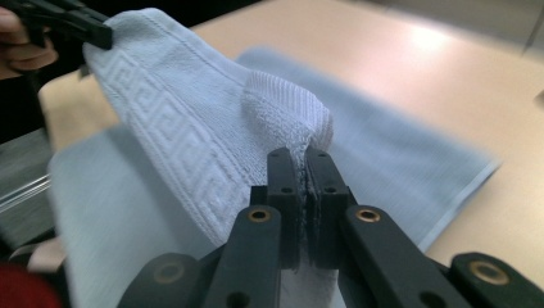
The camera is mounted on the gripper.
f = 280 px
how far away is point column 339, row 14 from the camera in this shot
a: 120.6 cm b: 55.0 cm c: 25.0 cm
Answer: b
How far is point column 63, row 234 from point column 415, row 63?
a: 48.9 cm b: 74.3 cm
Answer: a
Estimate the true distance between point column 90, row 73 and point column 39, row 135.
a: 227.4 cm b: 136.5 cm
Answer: b
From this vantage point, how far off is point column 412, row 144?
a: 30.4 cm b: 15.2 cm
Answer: a
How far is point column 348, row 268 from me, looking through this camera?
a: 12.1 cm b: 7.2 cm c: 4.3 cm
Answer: b
